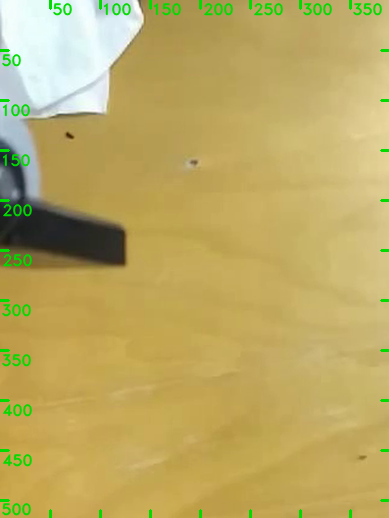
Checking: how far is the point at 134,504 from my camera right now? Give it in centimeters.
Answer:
about 39.4 centimetres
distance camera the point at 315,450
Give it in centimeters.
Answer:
about 39.2 centimetres
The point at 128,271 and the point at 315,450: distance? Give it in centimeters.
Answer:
about 12.0 centimetres
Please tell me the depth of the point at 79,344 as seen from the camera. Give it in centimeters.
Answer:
about 41.5 centimetres
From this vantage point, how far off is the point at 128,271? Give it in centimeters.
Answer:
about 42.1 centimetres
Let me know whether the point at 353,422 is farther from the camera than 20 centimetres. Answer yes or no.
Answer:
yes
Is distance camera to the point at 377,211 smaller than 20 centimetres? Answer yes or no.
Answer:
no
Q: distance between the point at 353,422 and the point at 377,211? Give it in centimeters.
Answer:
about 9.9 centimetres
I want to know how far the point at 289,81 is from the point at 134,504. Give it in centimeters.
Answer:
about 21.4 centimetres
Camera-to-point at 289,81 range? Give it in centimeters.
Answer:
about 43.7 centimetres
